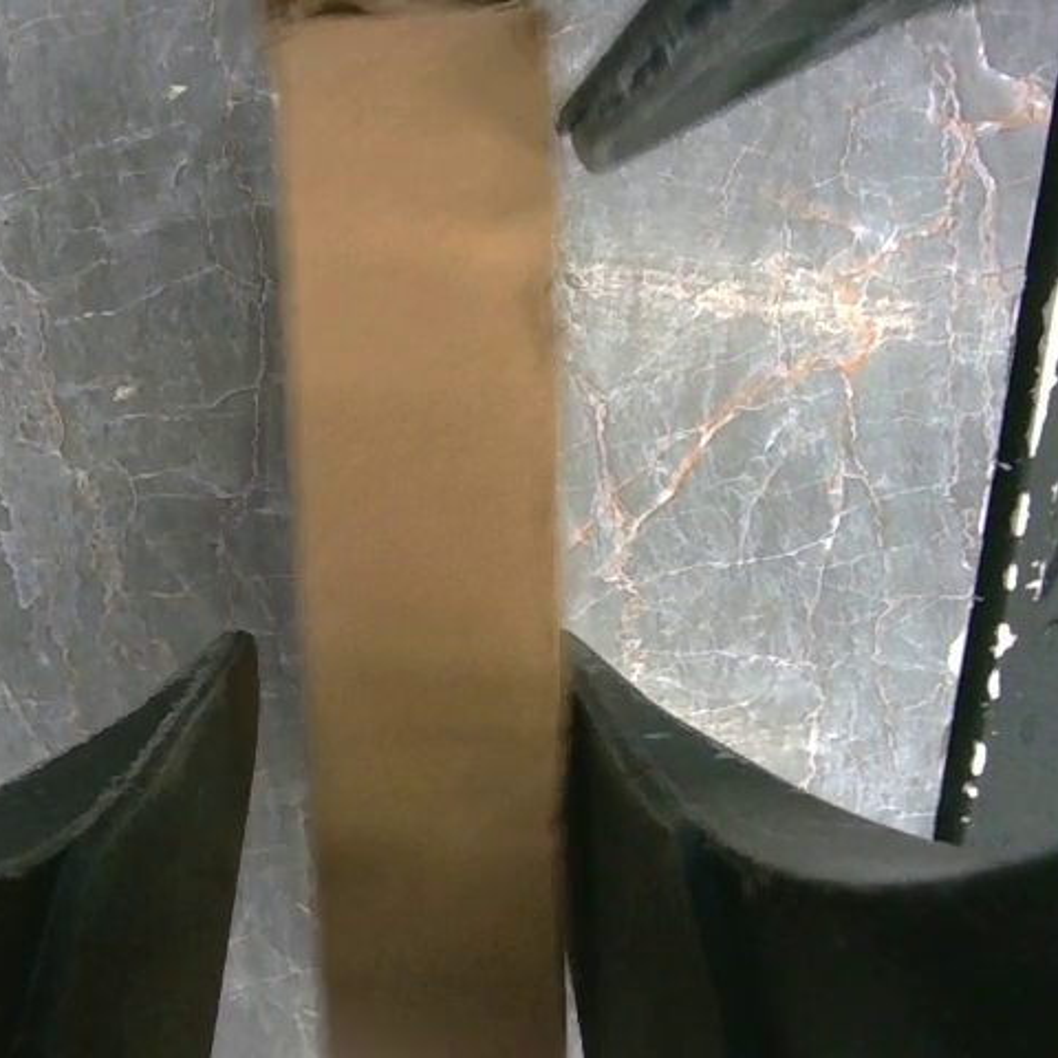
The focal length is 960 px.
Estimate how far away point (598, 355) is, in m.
0.240
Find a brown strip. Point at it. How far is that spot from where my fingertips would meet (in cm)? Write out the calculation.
Where the fingertips would meet: at (395, 651), depth ~ 14.9 cm
Brown strip: at (415, 142), depth ~ 10.6 cm
Forward = object depth - fingertip depth = 10.6 - 14.9 = -4.3 cm
Right of the fingertips ~ 0.3 cm
Down from the fingertips ~ -6.2 cm
Distance = sqrt(forward**2 + right**2 + down**2) = sqrt((-4.3)**2 + 0.3**2 + (-6.2)**2) = 7.6 cm
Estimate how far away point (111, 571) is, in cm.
24.1
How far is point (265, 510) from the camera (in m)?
0.241
